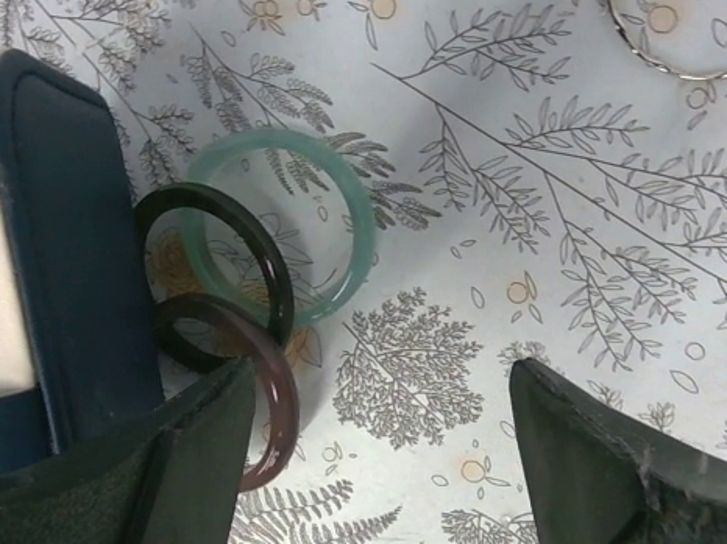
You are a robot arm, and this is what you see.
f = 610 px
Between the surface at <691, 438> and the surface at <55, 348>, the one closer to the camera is the surface at <55, 348>.
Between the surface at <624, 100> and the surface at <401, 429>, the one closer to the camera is the surface at <624, 100>.
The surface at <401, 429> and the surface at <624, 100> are 0.140 m apart.
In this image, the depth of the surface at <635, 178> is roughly 0.195 m.
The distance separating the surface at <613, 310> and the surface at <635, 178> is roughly 0.045 m.
